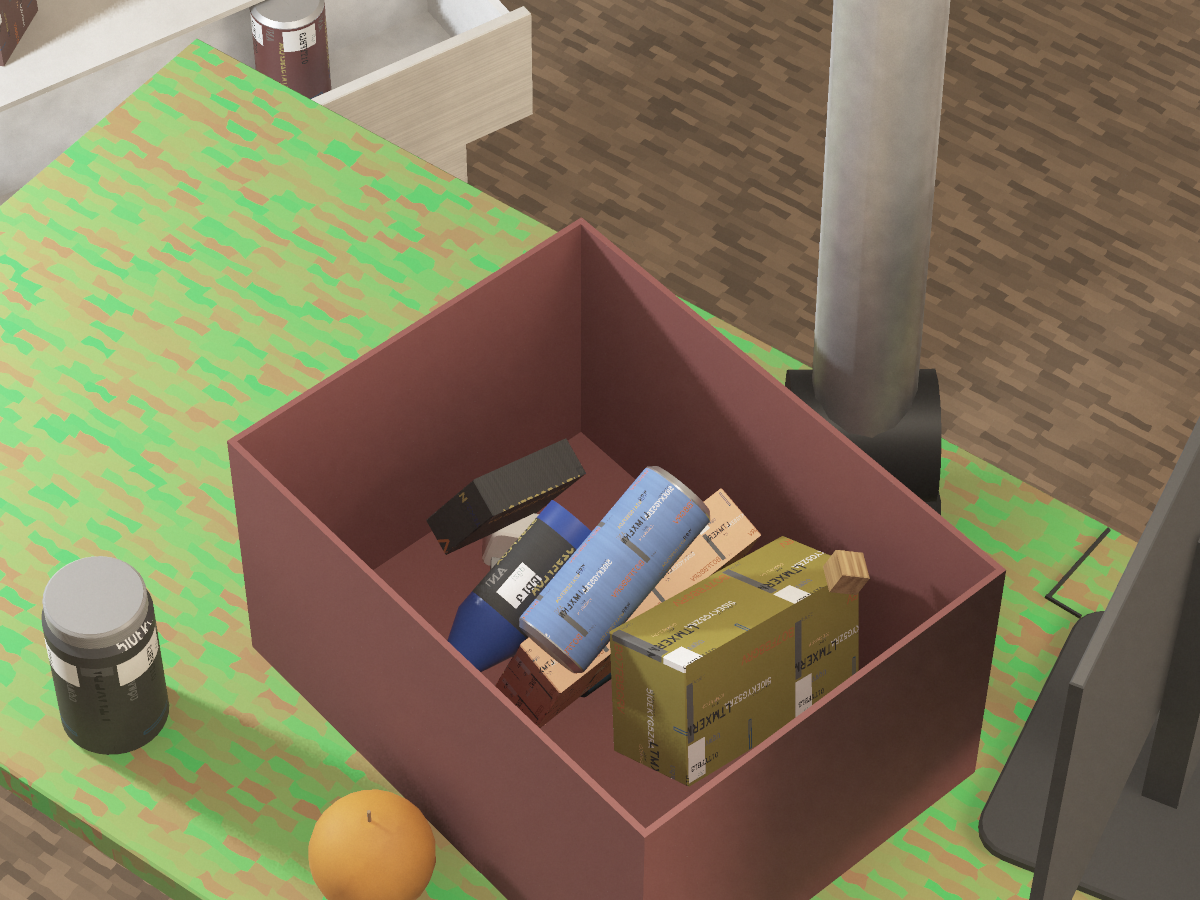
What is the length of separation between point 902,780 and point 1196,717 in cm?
19.2

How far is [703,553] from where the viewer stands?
7.291 ft

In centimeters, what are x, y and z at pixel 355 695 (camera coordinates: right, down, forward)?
(-16.0, 16.1, 223.7)

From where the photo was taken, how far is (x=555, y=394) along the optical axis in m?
2.411

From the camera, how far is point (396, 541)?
2.383 m

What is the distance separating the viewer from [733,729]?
2.153 metres

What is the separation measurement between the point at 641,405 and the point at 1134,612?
55.9cm

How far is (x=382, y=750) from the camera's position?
2252 millimetres

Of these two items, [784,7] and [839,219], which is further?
[784,7]

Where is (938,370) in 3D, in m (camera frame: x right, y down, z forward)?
(0.358, -0.084, 3.614)

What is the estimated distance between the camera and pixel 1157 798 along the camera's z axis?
225.2 cm

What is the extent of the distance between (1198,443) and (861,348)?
0.369 metres

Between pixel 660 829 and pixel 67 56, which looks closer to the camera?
pixel 660 829

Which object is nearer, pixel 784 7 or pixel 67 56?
pixel 67 56

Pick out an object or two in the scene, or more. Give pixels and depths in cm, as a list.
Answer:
- jar (105, 655): 219.8 cm
- hex key (1070, 573): 238.6 cm

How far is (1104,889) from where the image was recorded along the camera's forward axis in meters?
2.211

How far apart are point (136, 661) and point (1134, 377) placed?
1.653 metres

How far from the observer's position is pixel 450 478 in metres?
2.382
